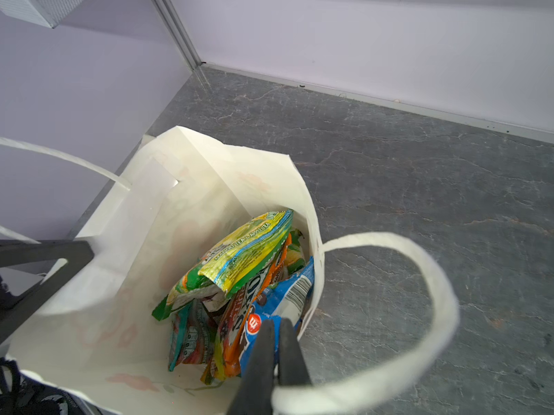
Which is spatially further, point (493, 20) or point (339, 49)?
point (339, 49)

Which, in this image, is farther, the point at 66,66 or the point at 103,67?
the point at 103,67

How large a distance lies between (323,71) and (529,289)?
1.680ft

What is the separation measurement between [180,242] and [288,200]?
0.415ft

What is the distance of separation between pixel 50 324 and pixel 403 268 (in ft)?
1.369

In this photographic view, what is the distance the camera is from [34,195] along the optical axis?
20.07 inches

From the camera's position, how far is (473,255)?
1.172ft

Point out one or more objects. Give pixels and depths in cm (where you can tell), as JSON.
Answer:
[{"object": "white cord handle", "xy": [443, 305]}, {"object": "teal-white pack", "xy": [190, 341], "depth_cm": 23.4}]

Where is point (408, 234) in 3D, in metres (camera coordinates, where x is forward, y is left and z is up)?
(0.387, -0.215, -0.040)

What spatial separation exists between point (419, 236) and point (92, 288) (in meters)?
0.428

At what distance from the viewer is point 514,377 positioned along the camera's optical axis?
300 mm

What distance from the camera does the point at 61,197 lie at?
1.811 feet

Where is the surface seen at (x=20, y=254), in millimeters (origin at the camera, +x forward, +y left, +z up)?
(156, 172, -29)

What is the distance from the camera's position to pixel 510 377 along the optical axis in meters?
0.300

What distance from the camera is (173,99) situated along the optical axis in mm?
650

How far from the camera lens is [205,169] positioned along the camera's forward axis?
0.774ft

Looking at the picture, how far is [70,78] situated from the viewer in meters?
0.492
